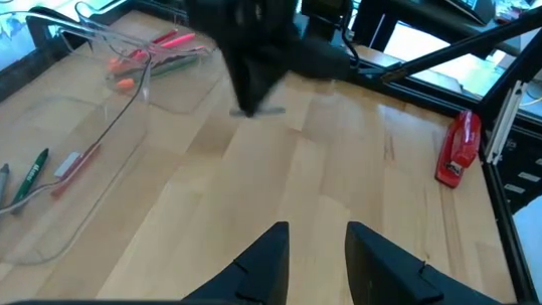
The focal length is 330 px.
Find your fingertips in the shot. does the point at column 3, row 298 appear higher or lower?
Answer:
lower
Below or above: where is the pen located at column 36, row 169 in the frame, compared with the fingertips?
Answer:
above
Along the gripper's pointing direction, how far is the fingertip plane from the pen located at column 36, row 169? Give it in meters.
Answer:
0.255
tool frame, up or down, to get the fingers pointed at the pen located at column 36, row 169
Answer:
down
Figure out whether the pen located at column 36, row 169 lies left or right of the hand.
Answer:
left
